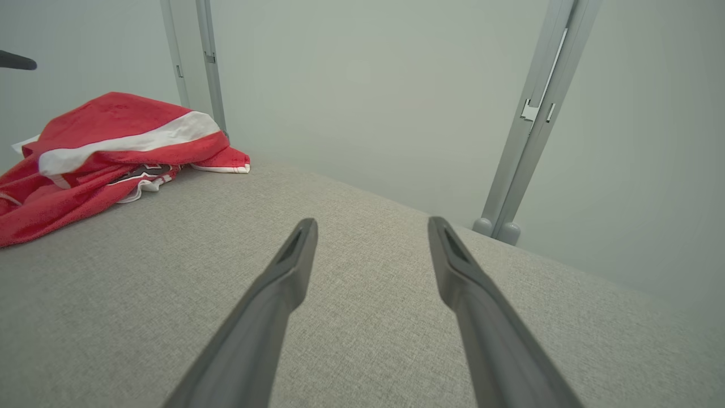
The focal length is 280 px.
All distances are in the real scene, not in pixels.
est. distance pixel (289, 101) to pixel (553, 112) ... 64.0 centimetres.
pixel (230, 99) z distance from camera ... 92.2 centimetres.
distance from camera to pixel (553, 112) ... 49.2 centimetres.
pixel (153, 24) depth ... 76.2 centimetres.
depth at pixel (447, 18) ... 51.7 centimetres.
